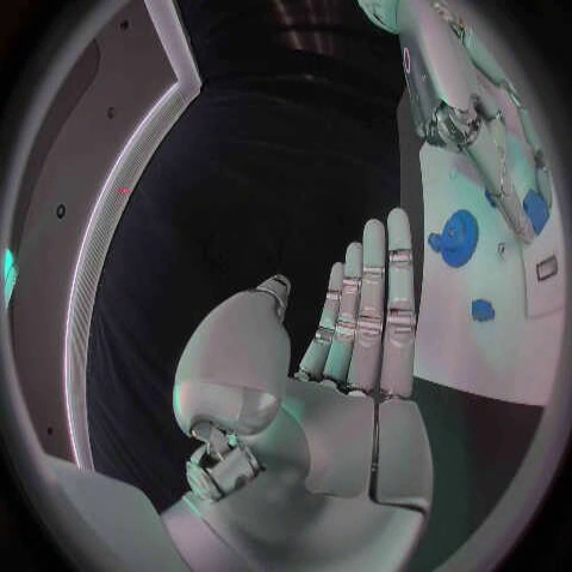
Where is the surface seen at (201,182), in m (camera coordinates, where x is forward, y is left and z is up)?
(0.786, 0.501, 0.480)

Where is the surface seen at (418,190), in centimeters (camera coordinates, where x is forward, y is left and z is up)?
(25.6, -28.4, 16.7)

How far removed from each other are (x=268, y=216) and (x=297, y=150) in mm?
364

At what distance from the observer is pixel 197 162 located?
814mm

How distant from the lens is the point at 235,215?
0.741 metres

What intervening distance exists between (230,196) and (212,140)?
0.450 m

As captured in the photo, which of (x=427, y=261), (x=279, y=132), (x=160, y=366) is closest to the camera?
(x=427, y=261)

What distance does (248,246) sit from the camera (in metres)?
0.715

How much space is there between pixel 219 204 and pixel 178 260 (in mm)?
322

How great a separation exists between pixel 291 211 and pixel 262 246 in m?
0.189

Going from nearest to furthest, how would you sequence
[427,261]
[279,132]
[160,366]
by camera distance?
[427,261] < [160,366] < [279,132]

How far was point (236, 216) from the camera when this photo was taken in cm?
74.0

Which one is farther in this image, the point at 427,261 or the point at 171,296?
the point at 171,296

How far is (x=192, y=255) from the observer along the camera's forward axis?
723mm

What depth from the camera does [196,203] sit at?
769 millimetres

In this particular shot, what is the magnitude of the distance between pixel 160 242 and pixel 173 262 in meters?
0.177

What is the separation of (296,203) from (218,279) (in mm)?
457

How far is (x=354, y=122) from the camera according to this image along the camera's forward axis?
2.515ft

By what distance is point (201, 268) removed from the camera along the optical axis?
701 mm

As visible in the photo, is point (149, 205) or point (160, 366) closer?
point (160, 366)

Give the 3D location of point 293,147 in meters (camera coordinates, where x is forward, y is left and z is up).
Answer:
(0.772, -0.031, 0.620)

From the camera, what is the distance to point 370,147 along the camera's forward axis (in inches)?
29.16
